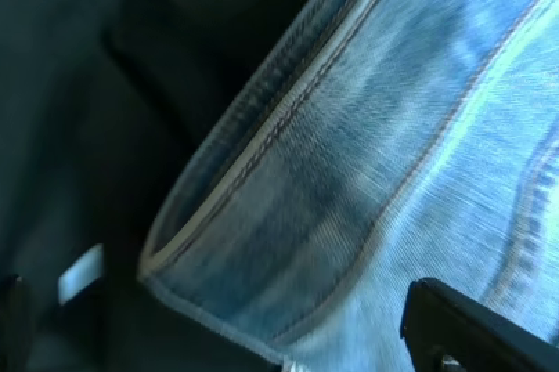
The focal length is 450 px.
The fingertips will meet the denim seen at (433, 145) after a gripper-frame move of six centimetres right, two centimetres up and four centimetres forward.
